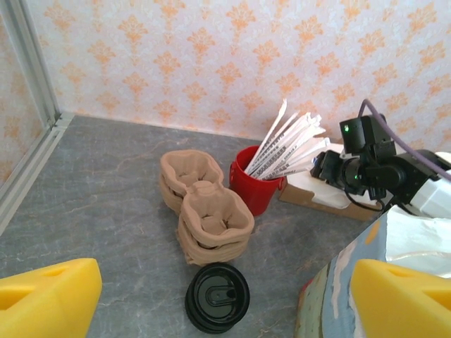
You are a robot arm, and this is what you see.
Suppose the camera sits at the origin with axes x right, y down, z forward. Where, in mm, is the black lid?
(-5, 192, 414)

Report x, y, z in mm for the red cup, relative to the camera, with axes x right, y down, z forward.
(63, 41, 515)

